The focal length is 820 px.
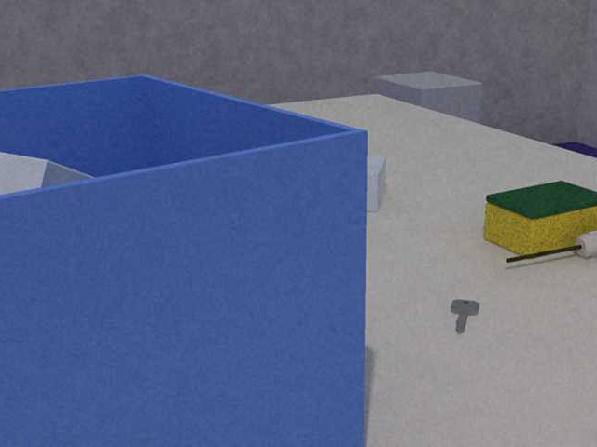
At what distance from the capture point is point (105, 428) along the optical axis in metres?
0.300

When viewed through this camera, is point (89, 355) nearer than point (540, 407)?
Yes

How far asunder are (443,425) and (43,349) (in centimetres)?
23.6

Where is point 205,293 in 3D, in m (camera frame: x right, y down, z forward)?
(-0.035, 0.027, 0.311)

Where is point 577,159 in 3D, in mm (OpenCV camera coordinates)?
(330, -75, 956)

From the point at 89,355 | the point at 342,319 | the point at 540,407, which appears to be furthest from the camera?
the point at 540,407

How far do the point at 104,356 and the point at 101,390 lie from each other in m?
0.013

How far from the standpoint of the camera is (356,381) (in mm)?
375

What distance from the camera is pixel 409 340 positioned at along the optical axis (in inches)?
20.79

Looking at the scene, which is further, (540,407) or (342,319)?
(540,407)

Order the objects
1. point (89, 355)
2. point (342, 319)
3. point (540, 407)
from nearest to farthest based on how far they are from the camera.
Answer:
1. point (89, 355)
2. point (342, 319)
3. point (540, 407)

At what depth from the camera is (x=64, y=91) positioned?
0.460m

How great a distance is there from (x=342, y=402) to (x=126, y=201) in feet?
0.494

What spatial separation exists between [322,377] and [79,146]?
20.9 centimetres

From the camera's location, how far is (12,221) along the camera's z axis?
259 mm

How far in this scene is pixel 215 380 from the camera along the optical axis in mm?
325

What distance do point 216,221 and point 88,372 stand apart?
0.231 feet

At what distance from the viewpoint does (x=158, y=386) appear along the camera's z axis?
309mm

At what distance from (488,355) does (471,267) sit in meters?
0.146

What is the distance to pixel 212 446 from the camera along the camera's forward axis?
13.09 inches

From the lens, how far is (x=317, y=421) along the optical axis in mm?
366

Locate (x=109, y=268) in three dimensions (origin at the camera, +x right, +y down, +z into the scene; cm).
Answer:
(-6.5, 1.6, 28.4)
